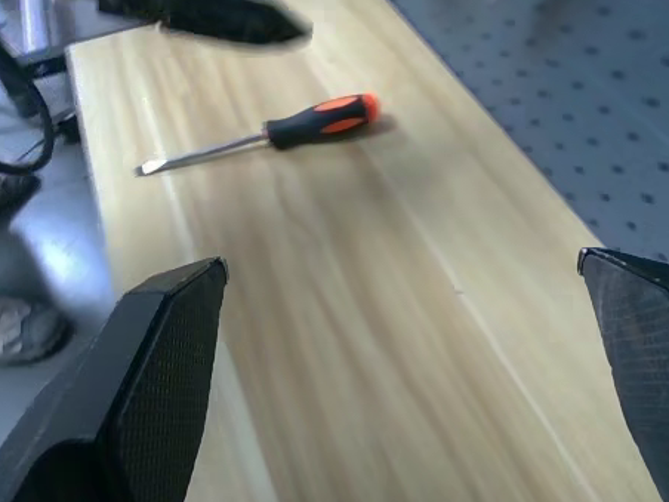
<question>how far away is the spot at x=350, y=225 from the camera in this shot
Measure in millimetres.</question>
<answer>397mm.</answer>
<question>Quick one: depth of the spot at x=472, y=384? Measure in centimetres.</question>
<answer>32.6cm.</answer>
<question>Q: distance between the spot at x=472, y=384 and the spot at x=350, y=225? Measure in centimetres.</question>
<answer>13.4cm.</answer>
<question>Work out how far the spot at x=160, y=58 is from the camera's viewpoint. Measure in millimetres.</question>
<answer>536mm.</answer>
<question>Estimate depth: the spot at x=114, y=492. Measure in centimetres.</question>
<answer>6.5cm.</answer>
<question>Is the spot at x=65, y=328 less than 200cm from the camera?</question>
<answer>Yes.</answer>
